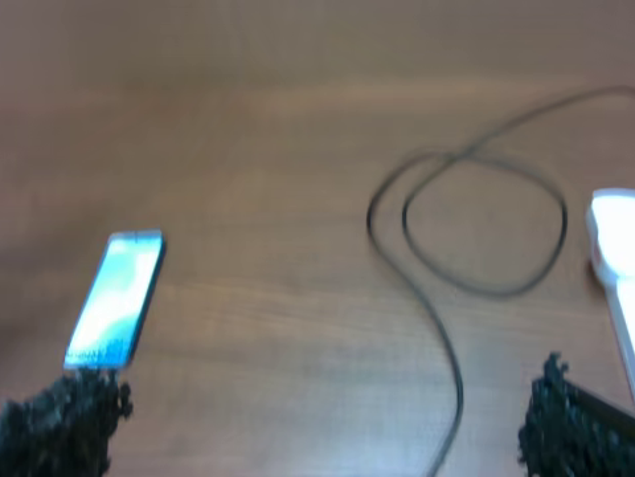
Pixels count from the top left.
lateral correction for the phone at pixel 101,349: left
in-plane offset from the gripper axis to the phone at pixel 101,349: left 24 centimetres, then down 22 centimetres
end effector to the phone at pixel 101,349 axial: 28 centimetres
